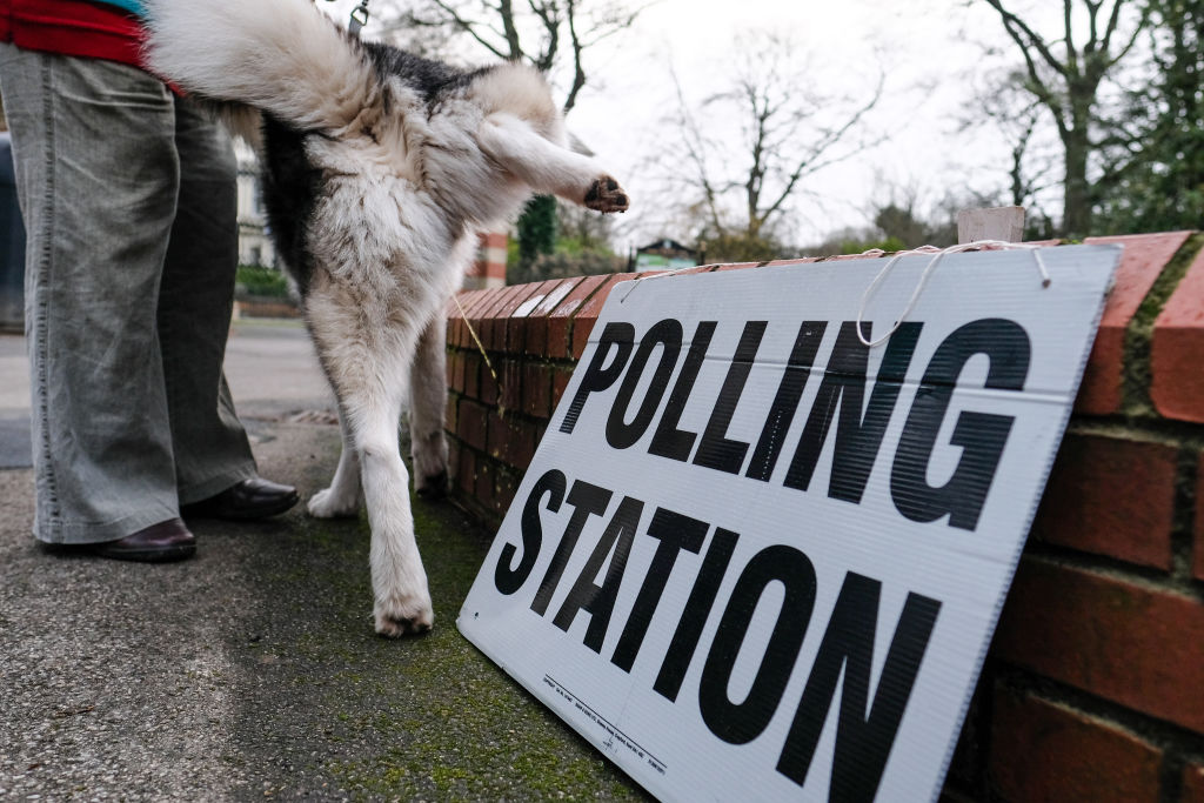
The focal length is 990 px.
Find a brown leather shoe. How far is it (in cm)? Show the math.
Pixel: (245, 501)
Edges: (180, 510), (296, 493)
Apparent span = √((296 − 180)² + (510 − 493)²) = 117 px
Actual span ≈ 19.3 cm
Depth = focal length × actual span ÷ apparent span = 990 × 19.3 ÷ 117 = 163.3 cm
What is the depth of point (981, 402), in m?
0.801
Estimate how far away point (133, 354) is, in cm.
142.3
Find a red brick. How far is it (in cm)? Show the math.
Pixel: (1122, 313)
Edges: (1089, 412), (1151, 236)
Apparent span = √((1151 − 1089)² + (412 − 236)²) = 187 px
Actual span ≈ 14.8 cm
Depth = focal length × actual span ÷ apparent span = 990 × 14.8 ÷ 187 = 78.4 cm
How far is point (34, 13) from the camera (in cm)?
130.8
